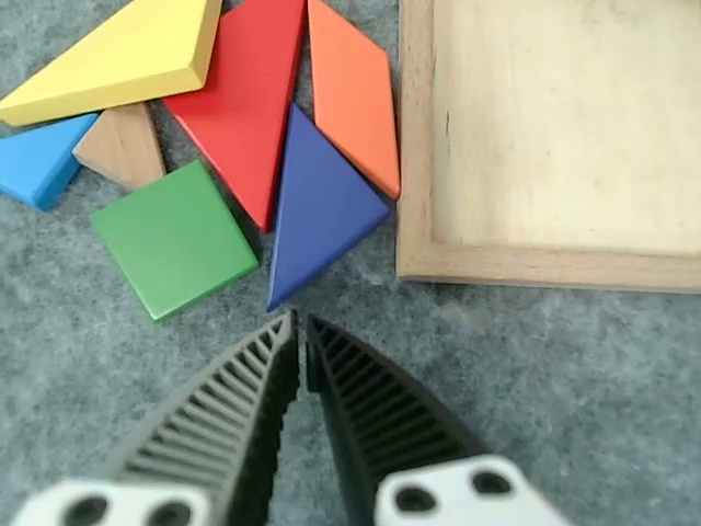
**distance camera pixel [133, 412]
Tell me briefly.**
Pixel [133, 412] sits about 5.5 inches away.

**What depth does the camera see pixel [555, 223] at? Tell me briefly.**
Roughly 6.2 inches.

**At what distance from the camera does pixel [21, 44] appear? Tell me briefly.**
It's 6.4 inches away.

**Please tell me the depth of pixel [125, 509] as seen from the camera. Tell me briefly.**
Its depth is about 2.7 inches.

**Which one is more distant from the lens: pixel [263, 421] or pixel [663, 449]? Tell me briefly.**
Pixel [663, 449], by depth.

